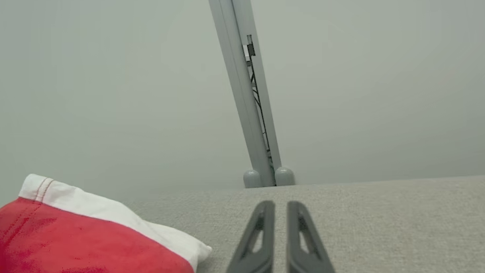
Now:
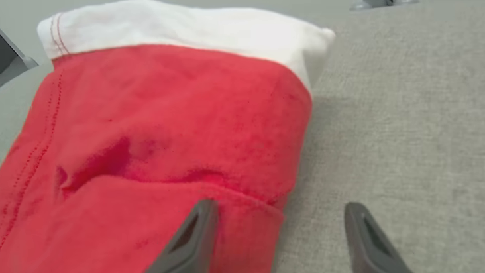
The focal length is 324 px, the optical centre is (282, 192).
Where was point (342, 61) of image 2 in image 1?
[206, 235]
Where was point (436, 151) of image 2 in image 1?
out of view
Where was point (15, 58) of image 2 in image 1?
out of view
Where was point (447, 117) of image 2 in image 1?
out of view
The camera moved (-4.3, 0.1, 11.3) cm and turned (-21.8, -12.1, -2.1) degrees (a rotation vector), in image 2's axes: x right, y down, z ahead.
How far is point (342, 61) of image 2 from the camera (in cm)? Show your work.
Same point in image 1: (206, 235)
Lens distortion: small
With the camera's turn undone = (206, 235) rotated by (21.8, 12.1, 2.1) degrees = (276, 108)
Parallax in x = 276 - 342 = -66 px
Pixels from centre = 276 - 282 = -6 px
Depth = (focal length · move right - pixels from centre · move ahead) / parallax = (324 · (-4.3) - (-6) · 11.3) / (-66) = (-1393.2 - (-67.8)) / (-66) = -1325.4 / (-66) = 20.1 cm
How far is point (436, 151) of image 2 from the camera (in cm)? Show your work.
Same point in image 1: out of view, so can't triangulate
Estimated depth ≈ 13.4 cm
